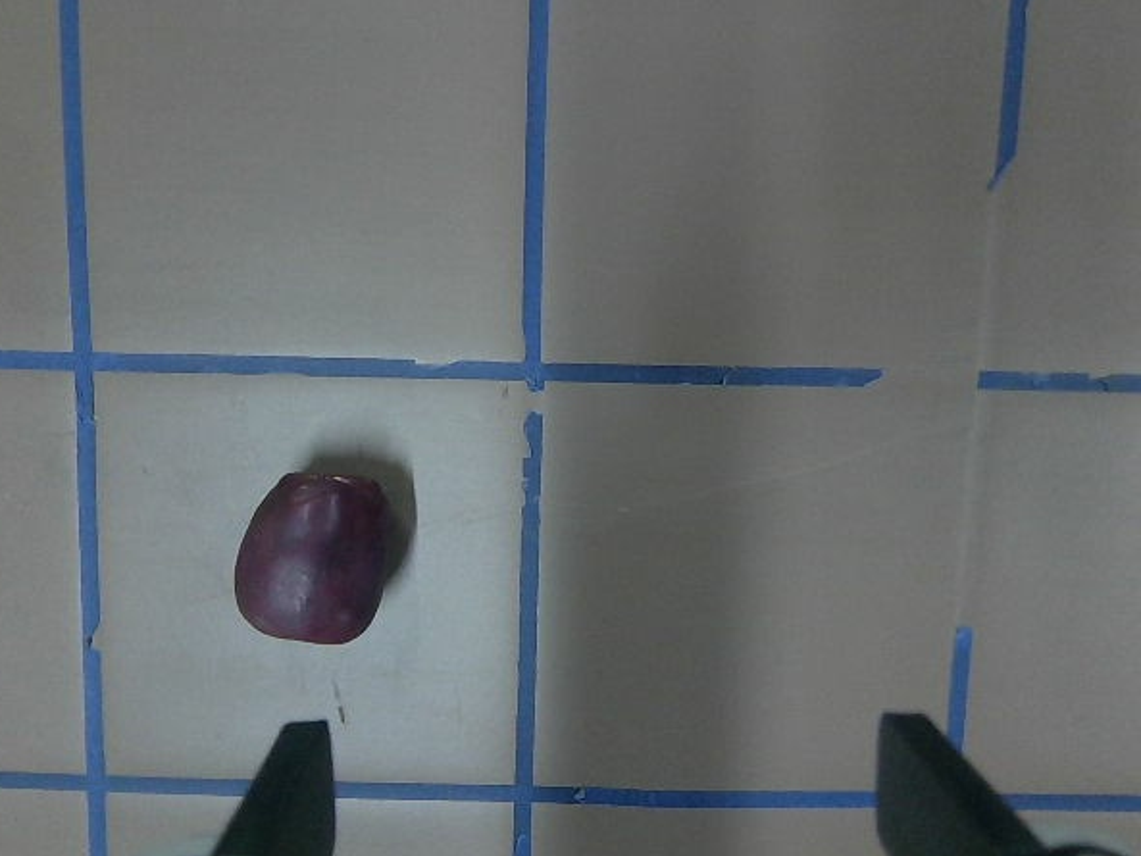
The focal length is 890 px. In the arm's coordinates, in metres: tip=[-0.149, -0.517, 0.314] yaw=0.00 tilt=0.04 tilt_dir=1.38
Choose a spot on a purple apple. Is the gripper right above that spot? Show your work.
Purple apple: at (314, 554)
Spot straight below the gripper: (554, 476)
Gap right in the image ≈ -0.117 m
Gap up in the image ≈ -0.027 m
Image right, in the arm's axes = (cos(yaw), sin(yaw)) = (cos(0.00), sin(0.00)) = (1.000, 0.000)
Image up, in the arm's axes = (-sin(yaw), cos(yaw)) = (0.000, 1.000)
Move = gap right · image right + gap up · image up = -0.117 · (1.000, 0.000) + (-0.027) · (0.000, 1.000) = (-0.117, -0.027) m
Target = tip + move = (-0.149, -0.517) + (-0.117, -0.027) = (-0.266, -0.544) m
Length of the move = √((-0.117)² + (-0.027)²) = 0.120 m
Lined up (within 0.02 m)? 0.120 ≥ 0.02, so no
